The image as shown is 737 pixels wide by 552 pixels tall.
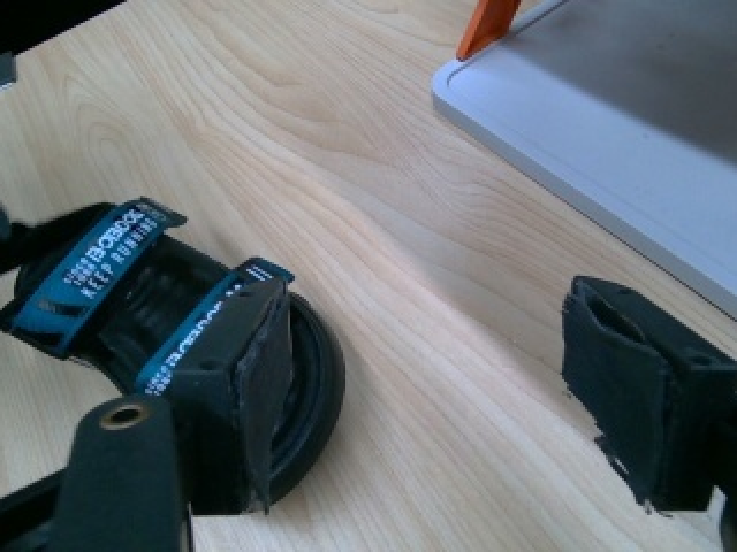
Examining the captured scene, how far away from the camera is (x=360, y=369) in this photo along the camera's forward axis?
0.224 m

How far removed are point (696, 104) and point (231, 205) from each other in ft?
0.851

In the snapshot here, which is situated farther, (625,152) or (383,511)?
(625,152)

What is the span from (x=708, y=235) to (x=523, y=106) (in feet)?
0.390

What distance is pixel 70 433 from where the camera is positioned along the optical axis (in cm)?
23.3

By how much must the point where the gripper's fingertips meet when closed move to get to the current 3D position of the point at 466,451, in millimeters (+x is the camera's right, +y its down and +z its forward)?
(26, 63, 85)

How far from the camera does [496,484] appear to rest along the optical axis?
0.188m

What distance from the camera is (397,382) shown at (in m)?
0.217

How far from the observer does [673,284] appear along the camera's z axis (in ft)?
0.714

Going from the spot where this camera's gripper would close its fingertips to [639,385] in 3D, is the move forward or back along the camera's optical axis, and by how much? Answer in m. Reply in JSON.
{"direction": "back", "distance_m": 0.036}

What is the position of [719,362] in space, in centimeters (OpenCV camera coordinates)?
(4.9, 1.2, 6.8)

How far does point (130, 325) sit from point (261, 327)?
0.439ft

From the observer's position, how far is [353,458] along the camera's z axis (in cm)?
20.4

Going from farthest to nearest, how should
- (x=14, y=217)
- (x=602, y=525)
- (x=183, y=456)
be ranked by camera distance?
(x=14, y=217) > (x=602, y=525) > (x=183, y=456)

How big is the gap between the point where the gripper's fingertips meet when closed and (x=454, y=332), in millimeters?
117

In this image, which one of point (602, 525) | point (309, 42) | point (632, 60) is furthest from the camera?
point (309, 42)

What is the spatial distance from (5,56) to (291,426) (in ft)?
1.448

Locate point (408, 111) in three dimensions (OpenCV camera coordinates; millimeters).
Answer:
(25, -101, 307)

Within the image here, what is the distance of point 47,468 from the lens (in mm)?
226

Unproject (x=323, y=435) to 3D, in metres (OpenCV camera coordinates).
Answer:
(-0.017, 0.061, 0.192)

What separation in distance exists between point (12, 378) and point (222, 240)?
0.123m

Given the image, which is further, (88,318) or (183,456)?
(88,318)

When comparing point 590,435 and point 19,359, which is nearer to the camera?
point 590,435

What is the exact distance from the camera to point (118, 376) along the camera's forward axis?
196 millimetres

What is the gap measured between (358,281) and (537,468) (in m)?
0.116

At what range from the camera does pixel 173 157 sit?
32.4 cm

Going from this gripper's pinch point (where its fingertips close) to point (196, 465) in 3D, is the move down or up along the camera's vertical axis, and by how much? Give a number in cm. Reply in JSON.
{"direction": "down", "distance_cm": 2.0}
